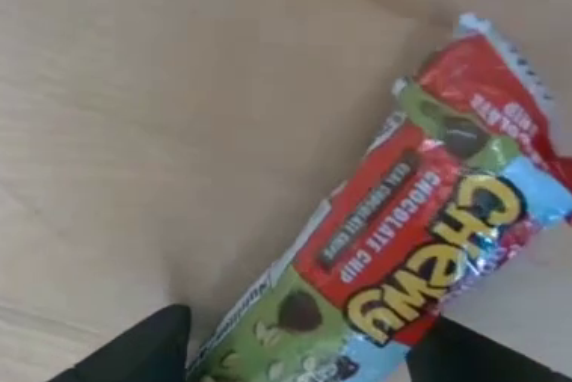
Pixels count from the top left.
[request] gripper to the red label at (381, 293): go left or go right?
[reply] right
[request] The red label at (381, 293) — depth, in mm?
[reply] 82 mm
